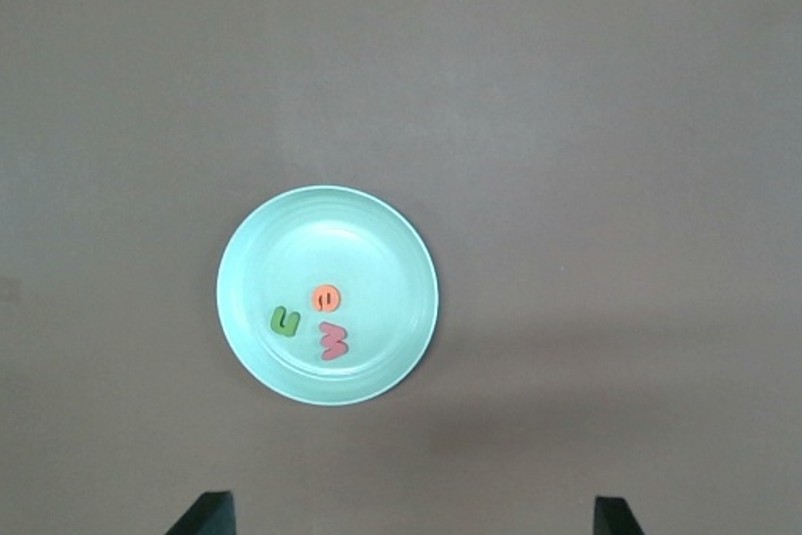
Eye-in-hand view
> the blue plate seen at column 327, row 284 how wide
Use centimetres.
The blue plate seen at column 327, row 284: about 20 centimetres.
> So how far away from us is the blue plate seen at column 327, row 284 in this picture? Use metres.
It's roughly 0.56 metres from the lens.
